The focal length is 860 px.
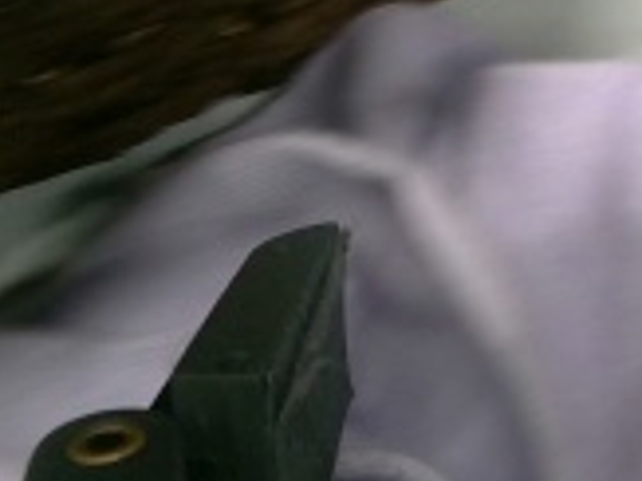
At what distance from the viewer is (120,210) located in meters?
0.141

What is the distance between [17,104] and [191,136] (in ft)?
0.106

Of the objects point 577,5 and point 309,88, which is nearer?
point 309,88

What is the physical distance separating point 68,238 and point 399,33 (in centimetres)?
6.0

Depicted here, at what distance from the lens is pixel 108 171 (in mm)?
143

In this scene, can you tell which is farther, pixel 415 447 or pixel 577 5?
pixel 577 5

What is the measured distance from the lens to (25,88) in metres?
0.118

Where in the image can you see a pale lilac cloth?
(561,356)

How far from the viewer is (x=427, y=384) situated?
0.366 ft

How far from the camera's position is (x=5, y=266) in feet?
0.448

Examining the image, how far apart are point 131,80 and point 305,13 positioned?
2.9cm

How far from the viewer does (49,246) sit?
13.8 cm

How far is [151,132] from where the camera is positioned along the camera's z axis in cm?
14.0

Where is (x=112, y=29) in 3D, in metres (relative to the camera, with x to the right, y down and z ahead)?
(-0.027, -0.028, 0.118)

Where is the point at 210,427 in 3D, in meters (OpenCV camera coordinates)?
(-0.008, 0.014, 0.068)

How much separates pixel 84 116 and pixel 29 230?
2.2 centimetres

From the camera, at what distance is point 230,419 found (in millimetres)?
67
